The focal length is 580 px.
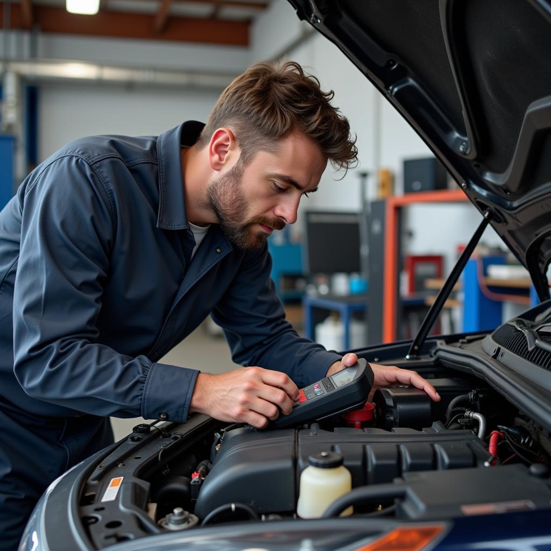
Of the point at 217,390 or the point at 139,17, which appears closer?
the point at 217,390

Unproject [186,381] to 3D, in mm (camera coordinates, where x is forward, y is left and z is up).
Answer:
(1029, 159, -189)

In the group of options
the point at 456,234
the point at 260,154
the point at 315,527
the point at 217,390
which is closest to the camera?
the point at 315,527

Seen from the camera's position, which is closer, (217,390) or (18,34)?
(217,390)

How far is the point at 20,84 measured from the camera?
7.87 metres

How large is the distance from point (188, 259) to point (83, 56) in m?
8.18

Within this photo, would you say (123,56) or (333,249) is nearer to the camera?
(333,249)

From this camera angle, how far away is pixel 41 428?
1243 millimetres

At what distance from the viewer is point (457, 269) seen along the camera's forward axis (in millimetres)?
1416

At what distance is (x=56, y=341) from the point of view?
1.01 m

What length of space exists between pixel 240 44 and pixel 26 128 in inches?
135

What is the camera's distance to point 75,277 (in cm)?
105

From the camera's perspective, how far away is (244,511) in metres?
0.81

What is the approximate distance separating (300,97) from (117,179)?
1.45ft

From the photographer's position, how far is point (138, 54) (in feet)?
28.2

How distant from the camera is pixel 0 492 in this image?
3.84ft

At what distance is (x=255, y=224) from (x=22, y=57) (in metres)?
8.24

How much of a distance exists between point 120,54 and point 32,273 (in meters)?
8.40

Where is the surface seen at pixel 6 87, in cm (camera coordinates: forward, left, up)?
(761, 356, 248)

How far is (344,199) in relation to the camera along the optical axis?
6.80 metres

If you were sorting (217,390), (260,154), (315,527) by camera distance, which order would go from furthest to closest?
(260,154) > (217,390) > (315,527)

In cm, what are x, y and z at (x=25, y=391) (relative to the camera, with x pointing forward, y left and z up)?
(108, 47, -22)

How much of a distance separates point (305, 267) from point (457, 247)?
1224mm
